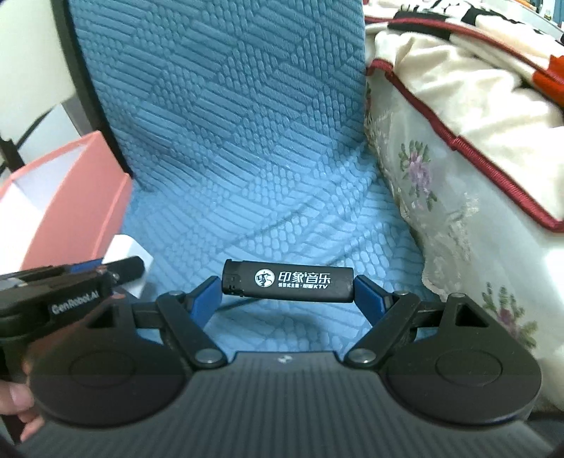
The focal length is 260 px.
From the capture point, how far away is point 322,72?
0.285 meters

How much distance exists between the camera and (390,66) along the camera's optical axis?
8.42 inches

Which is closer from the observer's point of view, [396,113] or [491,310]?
[491,310]

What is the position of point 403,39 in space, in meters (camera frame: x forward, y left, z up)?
(0.201, -0.122, 0.199)

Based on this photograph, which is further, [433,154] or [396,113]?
[396,113]

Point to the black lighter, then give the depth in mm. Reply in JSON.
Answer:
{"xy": [288, 280], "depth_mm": 128}

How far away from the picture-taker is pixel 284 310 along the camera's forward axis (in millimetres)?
229

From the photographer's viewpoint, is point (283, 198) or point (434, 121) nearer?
point (434, 121)

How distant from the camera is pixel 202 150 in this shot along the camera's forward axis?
32.9 centimetres

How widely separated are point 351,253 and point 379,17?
312 mm

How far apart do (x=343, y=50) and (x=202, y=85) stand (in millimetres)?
181

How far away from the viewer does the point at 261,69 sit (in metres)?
0.278

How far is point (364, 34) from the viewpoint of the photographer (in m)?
0.248

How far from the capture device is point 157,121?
0.295 m

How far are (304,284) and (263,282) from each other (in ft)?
0.068

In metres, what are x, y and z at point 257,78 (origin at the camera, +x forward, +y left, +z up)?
(0.285, 0.040, 0.186)

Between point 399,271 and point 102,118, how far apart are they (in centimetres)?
41.7

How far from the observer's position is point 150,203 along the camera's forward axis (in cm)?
34.0
